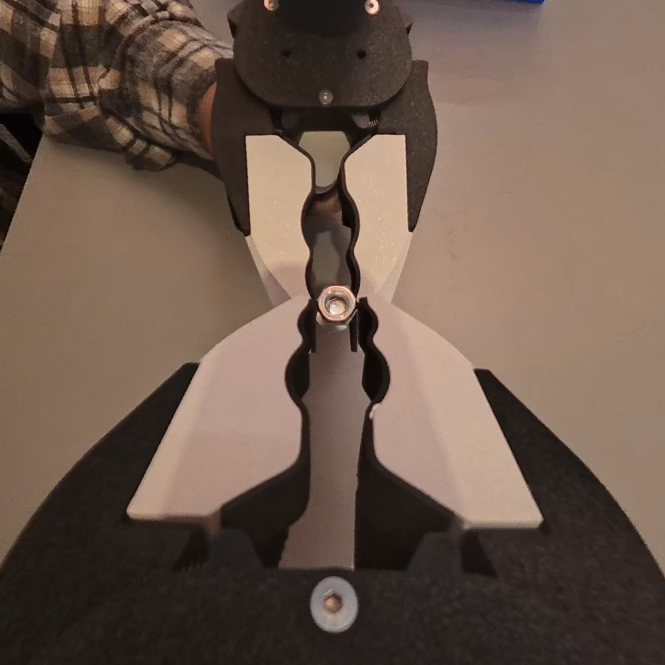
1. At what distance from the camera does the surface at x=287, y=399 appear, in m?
0.085 meters
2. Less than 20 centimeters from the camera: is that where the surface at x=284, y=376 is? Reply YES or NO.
YES
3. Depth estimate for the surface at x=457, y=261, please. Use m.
0.290 meters
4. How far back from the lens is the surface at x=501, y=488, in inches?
2.7 inches
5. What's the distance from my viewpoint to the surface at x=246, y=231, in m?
0.163 meters
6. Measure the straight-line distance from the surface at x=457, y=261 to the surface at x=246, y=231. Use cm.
18.0 centimeters
